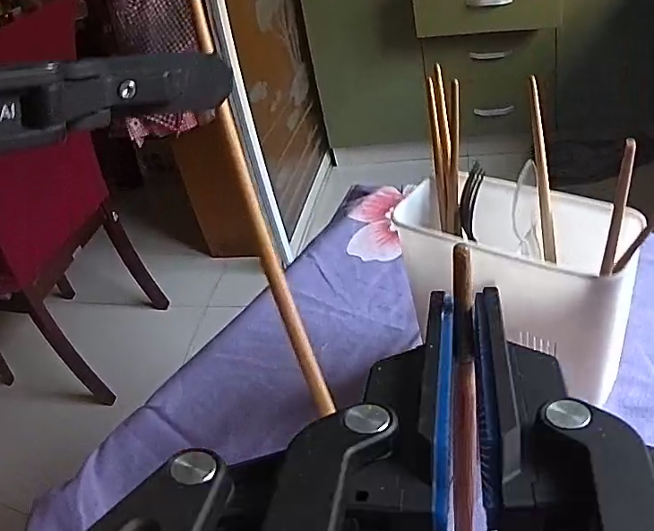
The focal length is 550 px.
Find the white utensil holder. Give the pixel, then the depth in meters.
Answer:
(585, 313), 0.268 meters

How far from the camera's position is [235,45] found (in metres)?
1.356

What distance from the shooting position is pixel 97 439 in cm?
135.7

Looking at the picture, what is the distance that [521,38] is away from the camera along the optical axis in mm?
1640

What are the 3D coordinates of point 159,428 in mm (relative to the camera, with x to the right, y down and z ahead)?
(-145, 139, 441)

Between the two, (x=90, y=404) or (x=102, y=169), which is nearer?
(x=90, y=404)

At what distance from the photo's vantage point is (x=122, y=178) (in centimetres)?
243.3

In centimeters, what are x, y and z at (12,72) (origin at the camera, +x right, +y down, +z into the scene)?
(-7.3, -3.8, 10.4)

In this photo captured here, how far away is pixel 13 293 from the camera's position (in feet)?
4.031

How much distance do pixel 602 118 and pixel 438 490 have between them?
6.696ft

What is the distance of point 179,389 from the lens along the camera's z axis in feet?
1.549

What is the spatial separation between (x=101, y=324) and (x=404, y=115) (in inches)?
51.12

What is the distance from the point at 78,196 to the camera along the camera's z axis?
54.08 inches

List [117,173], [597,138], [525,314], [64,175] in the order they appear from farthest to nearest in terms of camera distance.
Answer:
1. [117,173]
2. [597,138]
3. [64,175]
4. [525,314]

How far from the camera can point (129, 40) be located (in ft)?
4.114

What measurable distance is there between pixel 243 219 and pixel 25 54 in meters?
0.853

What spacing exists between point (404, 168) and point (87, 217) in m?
1.161

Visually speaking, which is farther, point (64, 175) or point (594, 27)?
point (594, 27)
